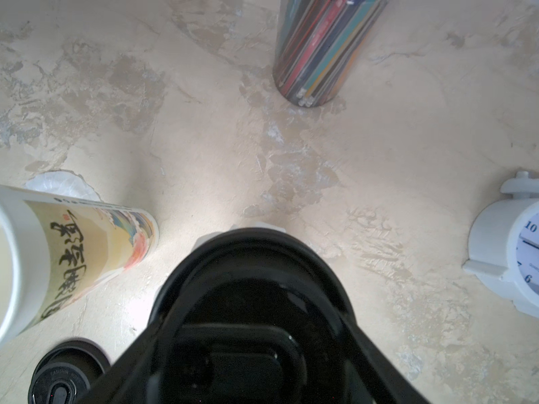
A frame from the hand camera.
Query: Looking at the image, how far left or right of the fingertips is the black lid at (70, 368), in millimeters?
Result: left by 197
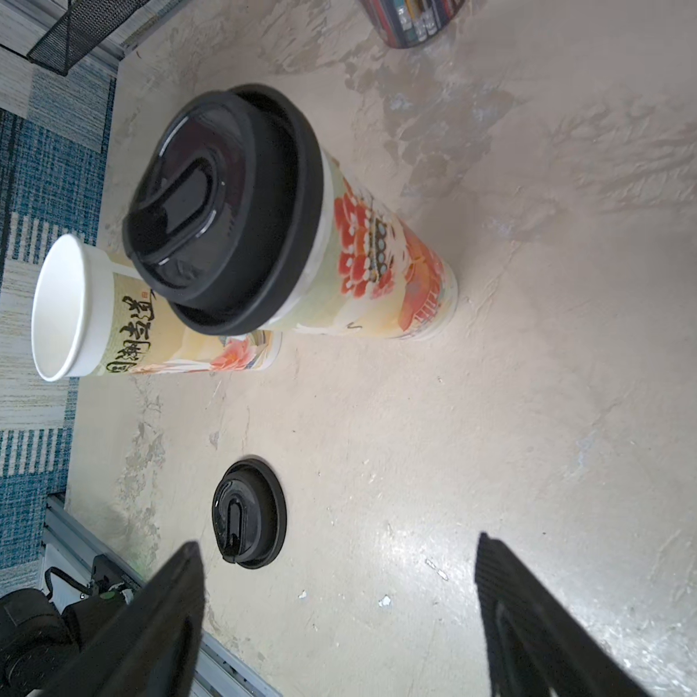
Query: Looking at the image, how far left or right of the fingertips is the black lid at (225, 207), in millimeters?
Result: left by 39
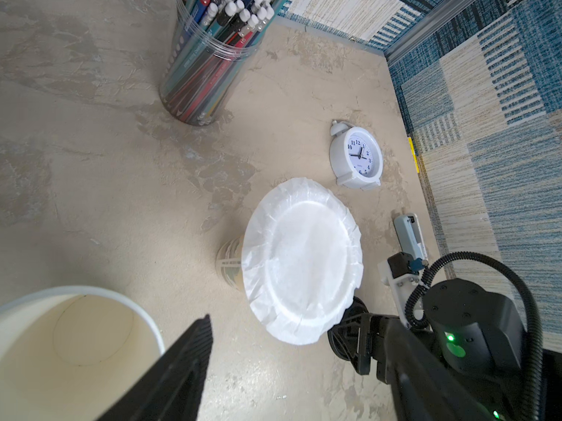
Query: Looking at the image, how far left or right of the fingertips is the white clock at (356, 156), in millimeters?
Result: right by 110
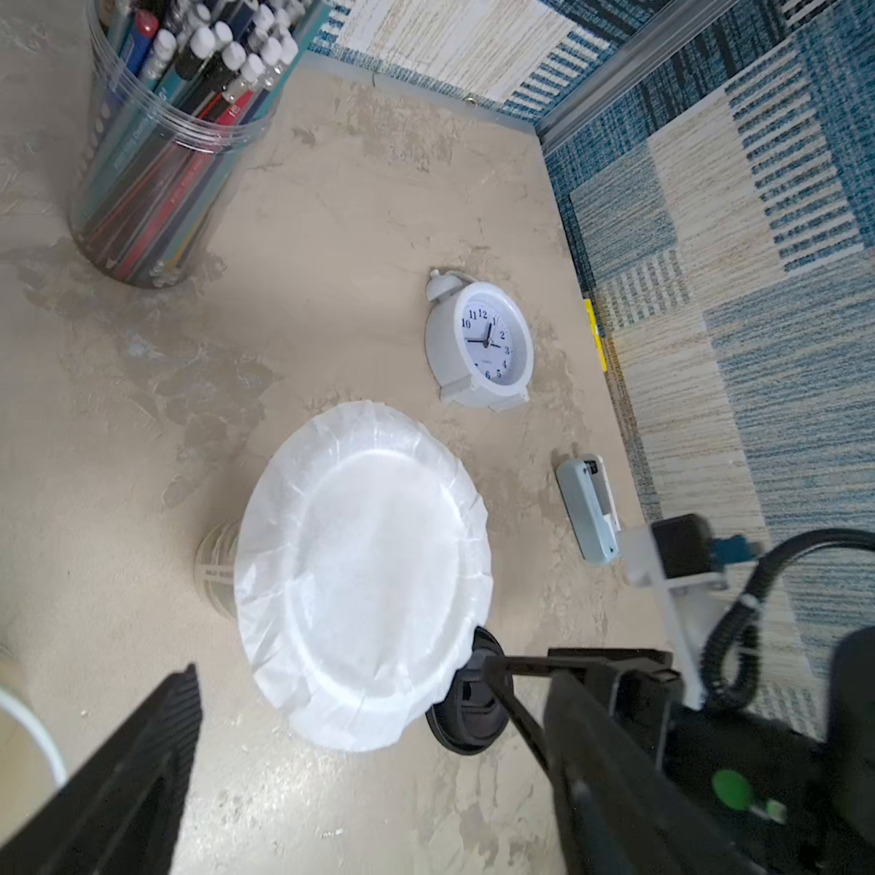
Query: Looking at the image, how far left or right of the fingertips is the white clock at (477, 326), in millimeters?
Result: right by 98
